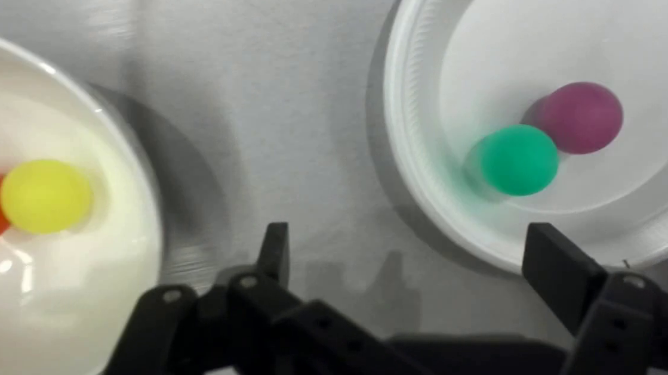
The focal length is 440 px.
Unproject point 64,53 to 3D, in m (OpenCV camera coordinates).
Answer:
(-0.148, -0.074, 0.236)

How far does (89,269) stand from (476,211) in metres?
0.229

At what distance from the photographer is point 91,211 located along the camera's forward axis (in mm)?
247

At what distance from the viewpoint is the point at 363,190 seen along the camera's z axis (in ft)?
0.874

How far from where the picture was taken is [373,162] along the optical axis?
0.861 ft

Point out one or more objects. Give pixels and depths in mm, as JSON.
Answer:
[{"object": "plate", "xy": [491, 43], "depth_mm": 246}, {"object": "green ball", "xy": [520, 160], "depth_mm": 223}, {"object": "purple ball", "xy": [581, 117], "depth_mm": 222}, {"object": "bowl", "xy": [73, 299], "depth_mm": 252}]

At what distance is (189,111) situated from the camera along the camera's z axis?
0.248 metres

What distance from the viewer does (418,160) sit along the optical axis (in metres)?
0.240

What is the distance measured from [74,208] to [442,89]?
0.209m

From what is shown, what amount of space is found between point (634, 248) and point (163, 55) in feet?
0.954

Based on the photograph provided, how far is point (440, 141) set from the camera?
25.4 cm

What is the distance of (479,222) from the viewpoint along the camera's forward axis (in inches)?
10.06

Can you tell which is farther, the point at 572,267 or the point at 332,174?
the point at 332,174

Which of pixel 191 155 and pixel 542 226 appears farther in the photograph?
pixel 191 155

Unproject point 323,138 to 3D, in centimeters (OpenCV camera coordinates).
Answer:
(-0.6, -2.9, 25.7)

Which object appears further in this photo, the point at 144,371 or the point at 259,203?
the point at 259,203

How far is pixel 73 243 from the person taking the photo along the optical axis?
25.3cm

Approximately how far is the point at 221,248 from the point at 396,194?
0.113 m
